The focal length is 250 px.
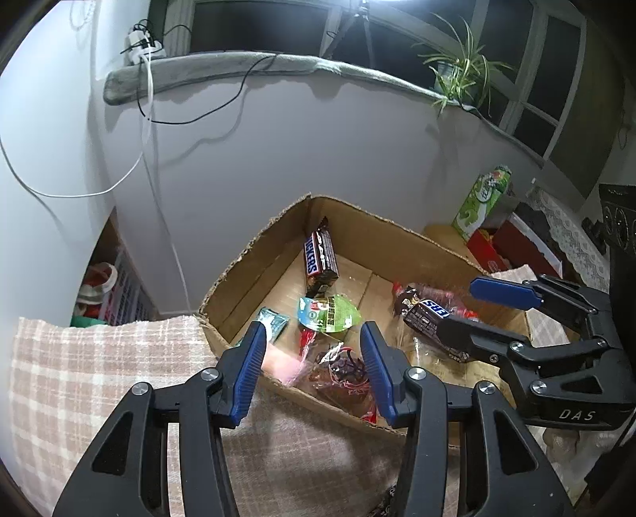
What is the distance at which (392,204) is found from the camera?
2.304 feet

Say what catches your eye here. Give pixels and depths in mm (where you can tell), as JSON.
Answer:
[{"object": "open cardboard box", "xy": [254, 247], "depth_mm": 178}, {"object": "green carton", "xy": [482, 203], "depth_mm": 700}, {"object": "pink candy", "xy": [278, 360], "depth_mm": 166}, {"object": "red box", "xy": [505, 247], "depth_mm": 640}, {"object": "green jelly cup", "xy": [327, 313], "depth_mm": 188}, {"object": "pink checked cloth", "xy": [99, 358]}]

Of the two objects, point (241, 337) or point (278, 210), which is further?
point (278, 210)

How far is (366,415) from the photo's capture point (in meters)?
0.142

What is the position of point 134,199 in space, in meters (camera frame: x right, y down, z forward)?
(-0.431, -0.158, 0.459)

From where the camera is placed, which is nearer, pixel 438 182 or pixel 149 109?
pixel 149 109

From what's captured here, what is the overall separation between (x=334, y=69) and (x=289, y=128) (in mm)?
161

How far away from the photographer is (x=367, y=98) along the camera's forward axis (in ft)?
1.440

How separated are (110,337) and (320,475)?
206mm

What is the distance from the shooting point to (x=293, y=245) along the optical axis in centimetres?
24.5

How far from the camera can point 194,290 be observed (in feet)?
2.467

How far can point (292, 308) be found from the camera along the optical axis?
0.698 ft

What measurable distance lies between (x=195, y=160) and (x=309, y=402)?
1.693 ft

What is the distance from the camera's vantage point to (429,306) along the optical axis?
16.8cm

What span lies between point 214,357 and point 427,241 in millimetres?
216

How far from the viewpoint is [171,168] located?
1.455ft

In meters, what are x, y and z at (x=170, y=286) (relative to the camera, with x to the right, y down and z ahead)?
(-0.474, 0.072, 0.708)

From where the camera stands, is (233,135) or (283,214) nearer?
(283,214)
